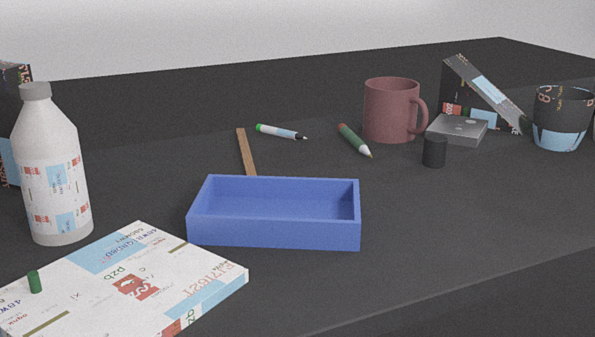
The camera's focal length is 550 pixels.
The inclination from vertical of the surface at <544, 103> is 1 degree.
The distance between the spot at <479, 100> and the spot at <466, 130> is 9.2 centimeters.
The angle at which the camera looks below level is 24 degrees.
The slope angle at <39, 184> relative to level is 90 degrees.
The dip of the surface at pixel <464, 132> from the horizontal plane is 2 degrees.
